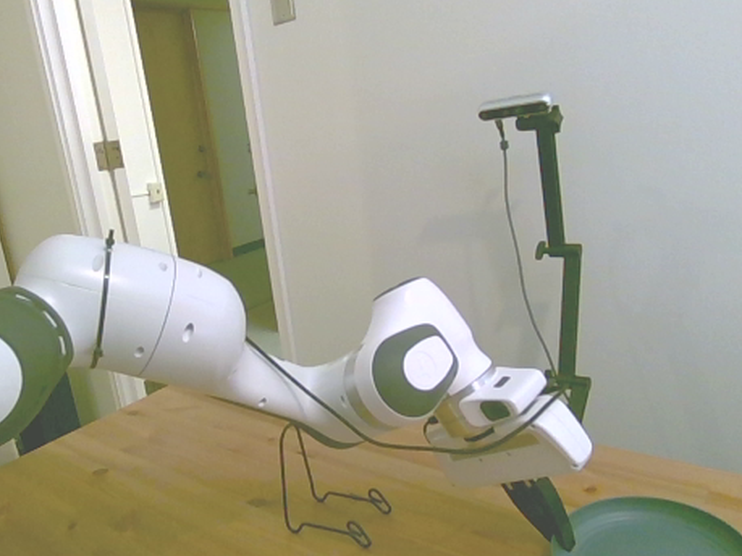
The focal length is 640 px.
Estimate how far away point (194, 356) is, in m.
0.513
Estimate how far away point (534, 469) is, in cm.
67.2
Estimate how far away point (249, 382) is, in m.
0.642
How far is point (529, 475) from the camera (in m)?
0.683
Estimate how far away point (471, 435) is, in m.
0.703
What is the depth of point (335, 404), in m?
0.665
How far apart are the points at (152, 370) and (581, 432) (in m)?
0.424
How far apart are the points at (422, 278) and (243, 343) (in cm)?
24.4
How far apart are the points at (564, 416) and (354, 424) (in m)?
0.210
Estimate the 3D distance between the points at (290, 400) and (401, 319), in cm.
14.4
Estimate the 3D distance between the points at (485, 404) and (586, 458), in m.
0.106
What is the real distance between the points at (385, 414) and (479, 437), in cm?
13.5
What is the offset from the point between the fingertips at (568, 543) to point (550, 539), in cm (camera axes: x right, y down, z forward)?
-1.9, -0.5, 0.1
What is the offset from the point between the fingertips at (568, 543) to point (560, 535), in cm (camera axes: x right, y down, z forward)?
-1.4, -1.4, -1.3
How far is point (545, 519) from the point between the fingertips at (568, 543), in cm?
4.1
